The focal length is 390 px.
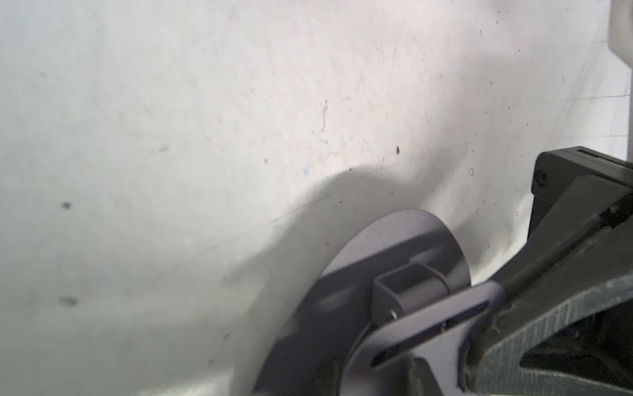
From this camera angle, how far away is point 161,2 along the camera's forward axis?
0.227 feet

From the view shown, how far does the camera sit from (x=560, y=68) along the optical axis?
0.830ft

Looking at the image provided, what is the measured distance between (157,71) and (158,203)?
22 mm

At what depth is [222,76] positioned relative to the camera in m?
0.08

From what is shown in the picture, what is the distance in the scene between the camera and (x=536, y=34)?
213mm

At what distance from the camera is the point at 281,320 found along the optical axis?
99mm

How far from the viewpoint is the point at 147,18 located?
0.07 metres

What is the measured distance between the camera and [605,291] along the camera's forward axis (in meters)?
0.10

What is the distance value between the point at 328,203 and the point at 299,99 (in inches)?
1.06

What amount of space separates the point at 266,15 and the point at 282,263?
54mm

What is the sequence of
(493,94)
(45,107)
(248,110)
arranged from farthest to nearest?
(493,94), (248,110), (45,107)

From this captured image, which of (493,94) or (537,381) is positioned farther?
(493,94)

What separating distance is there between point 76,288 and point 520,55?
0.21 m

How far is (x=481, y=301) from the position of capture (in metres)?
0.11

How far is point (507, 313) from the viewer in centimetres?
10.8

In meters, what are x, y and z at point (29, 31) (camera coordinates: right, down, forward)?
(-0.041, -0.023, 0.059)

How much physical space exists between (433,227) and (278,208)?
2.41 inches

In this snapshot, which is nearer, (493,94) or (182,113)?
(182,113)

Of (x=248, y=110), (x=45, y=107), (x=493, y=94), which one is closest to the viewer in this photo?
(x=45, y=107)

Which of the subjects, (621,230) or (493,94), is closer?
(621,230)

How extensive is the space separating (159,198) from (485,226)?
15.0cm

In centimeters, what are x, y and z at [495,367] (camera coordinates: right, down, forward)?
(4.8, 4.2, 10.5)

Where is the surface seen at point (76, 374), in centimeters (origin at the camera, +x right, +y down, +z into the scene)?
(-3.8, 2.6, 7.0)
